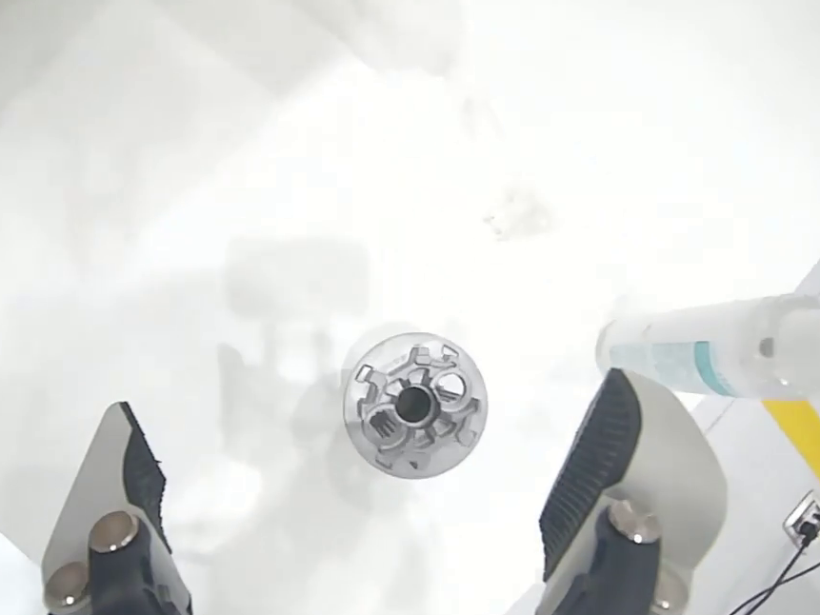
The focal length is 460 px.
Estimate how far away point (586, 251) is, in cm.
25.0
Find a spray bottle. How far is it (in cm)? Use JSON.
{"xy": [752, 352], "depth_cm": 16.2}
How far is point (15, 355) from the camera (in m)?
0.214
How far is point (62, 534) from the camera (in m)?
0.085
